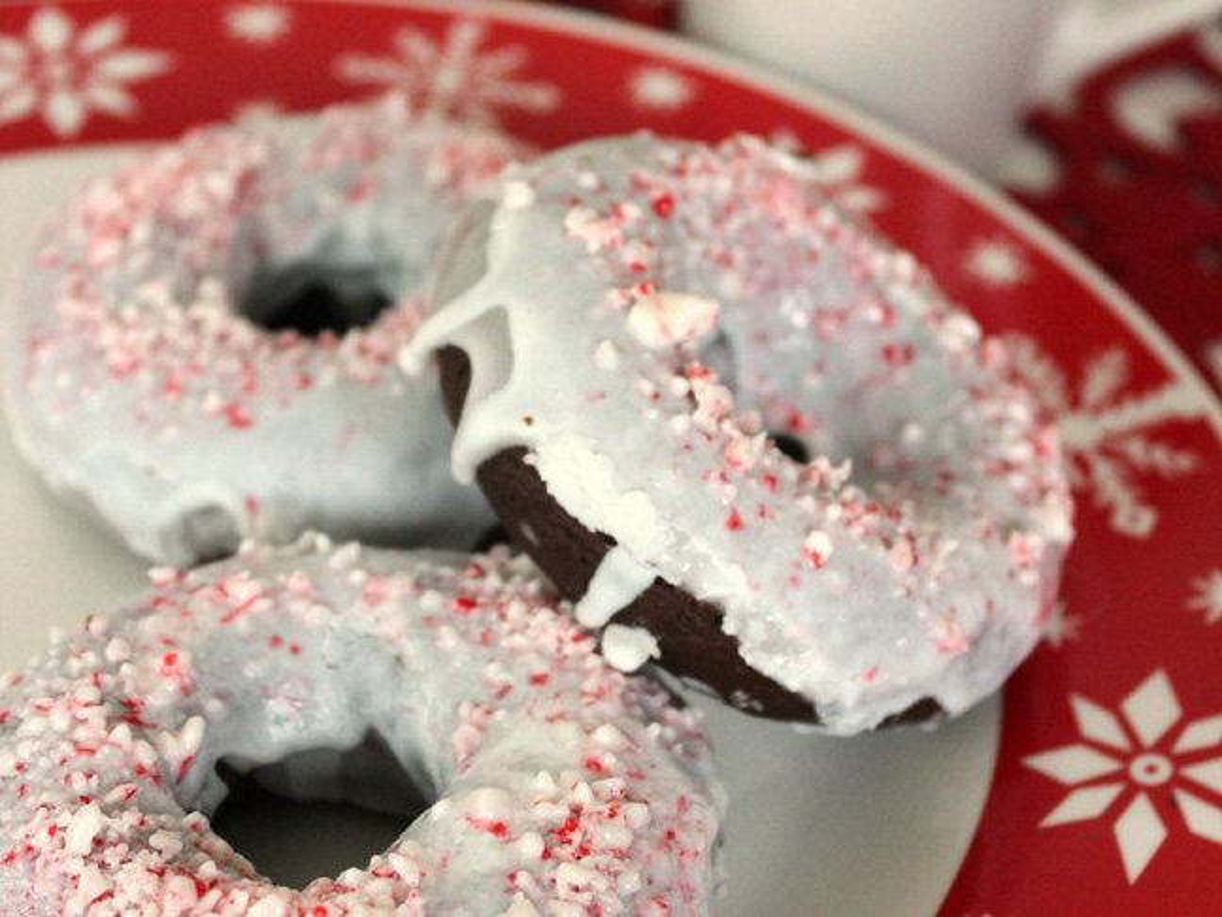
(1) What's the distance to the glazed donut at (698, 414) from the camera position?
Solution: approx. 0.221 meters
(2) how long is the thing, the glazed donut at (698, 414)
Solution: approx. 0.073 meters
